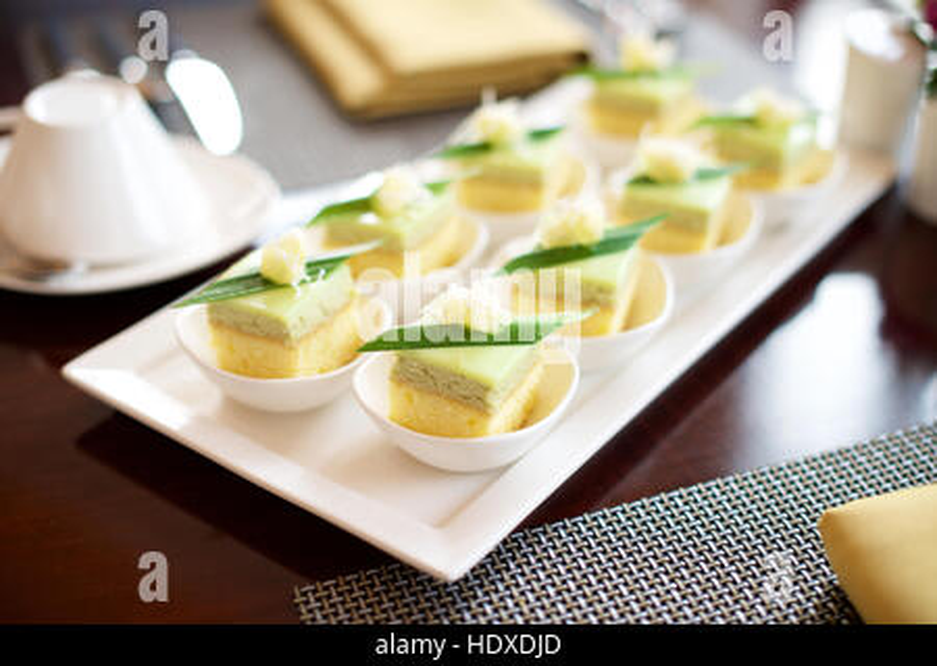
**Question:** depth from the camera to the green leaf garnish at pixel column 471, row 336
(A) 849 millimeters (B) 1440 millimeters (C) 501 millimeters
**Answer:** C

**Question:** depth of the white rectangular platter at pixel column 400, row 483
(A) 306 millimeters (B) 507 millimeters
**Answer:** B

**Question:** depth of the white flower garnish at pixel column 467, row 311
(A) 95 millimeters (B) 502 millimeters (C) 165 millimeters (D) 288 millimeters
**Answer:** B

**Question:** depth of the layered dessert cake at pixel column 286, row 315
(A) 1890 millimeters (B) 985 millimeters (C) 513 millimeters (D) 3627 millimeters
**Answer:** C

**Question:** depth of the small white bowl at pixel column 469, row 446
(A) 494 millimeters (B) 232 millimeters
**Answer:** A

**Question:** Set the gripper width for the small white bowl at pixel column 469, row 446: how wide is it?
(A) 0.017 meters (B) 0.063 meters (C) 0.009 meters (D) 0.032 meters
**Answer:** B

